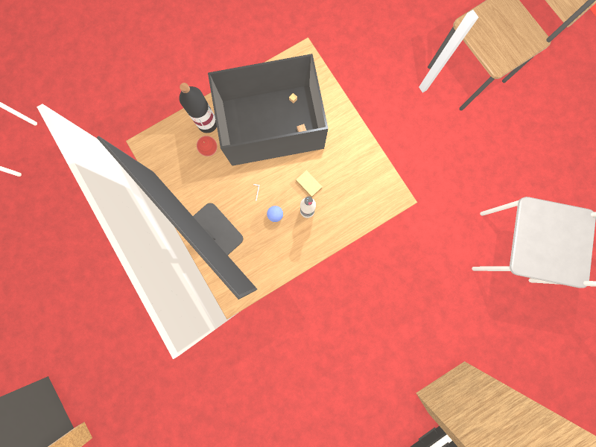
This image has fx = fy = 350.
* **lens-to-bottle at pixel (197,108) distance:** 1.3 meters.
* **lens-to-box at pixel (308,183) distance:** 1.5 meters.
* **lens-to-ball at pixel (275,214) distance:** 1.4 meters.
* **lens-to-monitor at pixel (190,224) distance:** 1.1 meters.
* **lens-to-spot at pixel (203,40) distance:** 2.6 meters.
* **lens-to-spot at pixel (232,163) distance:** 1.5 meters.
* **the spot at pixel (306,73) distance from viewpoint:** 1.4 meters.
